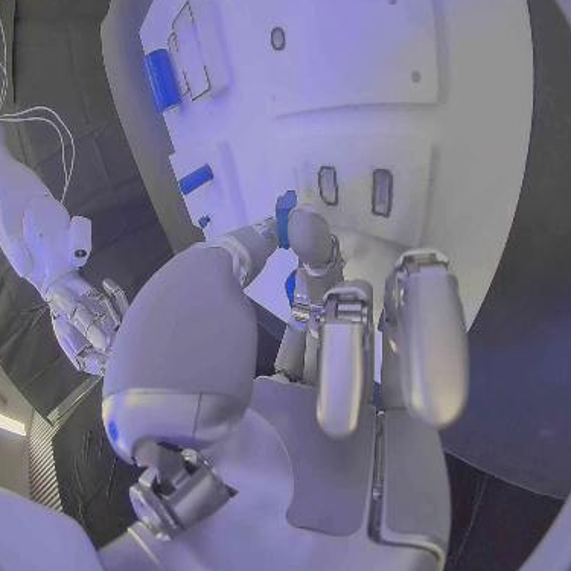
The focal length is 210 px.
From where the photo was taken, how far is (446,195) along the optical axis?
0.297ft

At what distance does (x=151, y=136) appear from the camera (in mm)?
312

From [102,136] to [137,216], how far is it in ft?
1.307

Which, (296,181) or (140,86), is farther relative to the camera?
(140,86)

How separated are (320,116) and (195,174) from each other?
0.144 meters

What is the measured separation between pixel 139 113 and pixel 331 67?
1.411ft

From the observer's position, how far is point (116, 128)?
640 millimetres

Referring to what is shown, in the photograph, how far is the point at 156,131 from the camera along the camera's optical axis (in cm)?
29.0

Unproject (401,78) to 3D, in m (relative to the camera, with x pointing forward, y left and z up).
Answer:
(0.070, -0.056, 0.075)

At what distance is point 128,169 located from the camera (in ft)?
2.544

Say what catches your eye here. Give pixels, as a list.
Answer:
- small blue peg (282, 220)

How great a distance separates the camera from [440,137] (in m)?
0.078

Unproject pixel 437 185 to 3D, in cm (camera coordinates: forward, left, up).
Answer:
(9.1, -8.4, 4.1)

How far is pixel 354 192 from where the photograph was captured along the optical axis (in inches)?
4.83

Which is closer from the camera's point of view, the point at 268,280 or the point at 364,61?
the point at 364,61

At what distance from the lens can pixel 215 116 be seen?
17.2 cm

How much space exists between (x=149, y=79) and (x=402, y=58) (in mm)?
249

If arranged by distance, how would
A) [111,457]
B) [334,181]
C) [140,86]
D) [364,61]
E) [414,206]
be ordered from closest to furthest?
[364,61]
[414,206]
[334,181]
[140,86]
[111,457]
